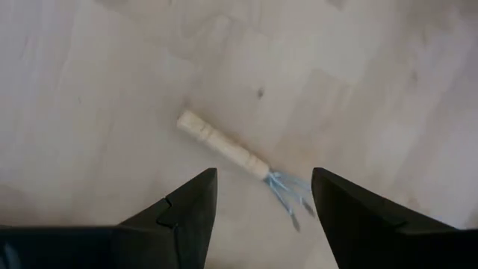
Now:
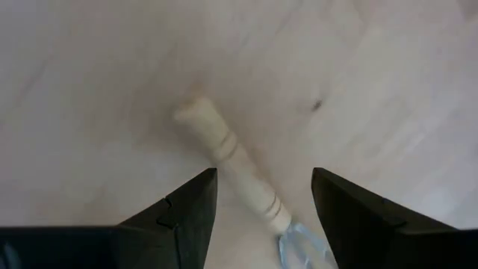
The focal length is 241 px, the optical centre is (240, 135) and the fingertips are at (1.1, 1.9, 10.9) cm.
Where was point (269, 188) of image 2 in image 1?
[243, 150]
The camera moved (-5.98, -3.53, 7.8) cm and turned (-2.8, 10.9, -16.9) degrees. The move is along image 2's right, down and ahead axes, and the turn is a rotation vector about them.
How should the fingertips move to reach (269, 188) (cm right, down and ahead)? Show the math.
Same point in image 1: (243, 150)
Lens distortion: small
Without the rotation = (243, 150) rotated by (2.8, -10.9, 16.9) degrees = (195, 132)
Disparity in x = 195 − 269 = -74 px
Pixels from centre = 195 − 240 = -45 px
Depth = (focal length × move right − pixels from centre × move ahead) ÷ disparity = (241 × (-5.98) − (-45) × 7.8) ÷ (-74) = (-1441.18 − (-351)) ÷ (-74) = -1090.18 ÷ (-74) = 14.7 cm
Right of the camera = (x − centre x) × depth ÷ focal length = (269 − 240) × 14.7 ÷ 241 = 1.8 cm
Down from the camera = (y − centre y) × depth ÷ focal length = (188 − 135) × 14.7 ÷ 241 = 3.2 cm
Offset = (right, down, depth) − fingertips = (1.8, 3.2, 14.7) − (1.1, 1.9, 10.9) = (0.7, 1.3, 3.8) cm
Between the fingers? no
